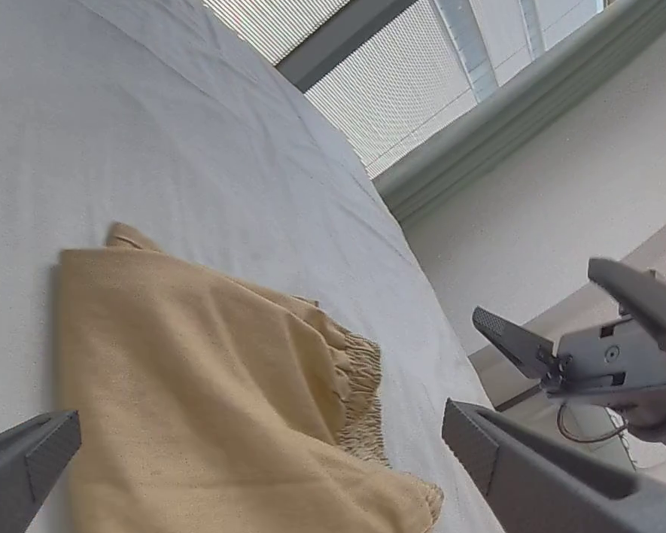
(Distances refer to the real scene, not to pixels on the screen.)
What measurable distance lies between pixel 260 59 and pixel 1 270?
3.563 feet

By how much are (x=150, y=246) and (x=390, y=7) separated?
53.24 inches

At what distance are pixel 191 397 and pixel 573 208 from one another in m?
2.146

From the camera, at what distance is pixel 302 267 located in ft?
1.411

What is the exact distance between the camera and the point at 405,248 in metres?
1.197

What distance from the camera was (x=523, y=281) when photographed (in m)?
1.907

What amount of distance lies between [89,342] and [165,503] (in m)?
0.073

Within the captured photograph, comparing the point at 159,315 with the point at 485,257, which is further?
the point at 485,257

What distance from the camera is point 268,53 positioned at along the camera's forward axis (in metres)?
1.251

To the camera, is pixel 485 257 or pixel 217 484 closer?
pixel 217 484

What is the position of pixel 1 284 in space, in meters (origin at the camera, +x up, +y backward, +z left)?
(-0.013, -0.137, 0.148)

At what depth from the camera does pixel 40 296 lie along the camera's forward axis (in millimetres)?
154

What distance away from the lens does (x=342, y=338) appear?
30.4 cm

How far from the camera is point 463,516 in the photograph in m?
0.447

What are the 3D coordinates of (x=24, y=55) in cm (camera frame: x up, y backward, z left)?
(15.4, -20.3, 22.3)

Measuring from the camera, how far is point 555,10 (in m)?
1.481

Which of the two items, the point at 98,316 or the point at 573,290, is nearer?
the point at 98,316

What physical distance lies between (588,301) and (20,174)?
8.055 feet

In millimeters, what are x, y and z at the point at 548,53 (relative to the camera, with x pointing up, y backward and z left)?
(957, -1612, -1065)

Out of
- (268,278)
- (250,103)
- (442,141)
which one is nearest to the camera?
(268,278)

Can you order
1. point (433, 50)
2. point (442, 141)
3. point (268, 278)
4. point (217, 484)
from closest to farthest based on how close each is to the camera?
point (217, 484), point (268, 278), point (433, 50), point (442, 141)

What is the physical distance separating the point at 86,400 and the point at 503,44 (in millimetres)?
1931

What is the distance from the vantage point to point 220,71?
0.595 m
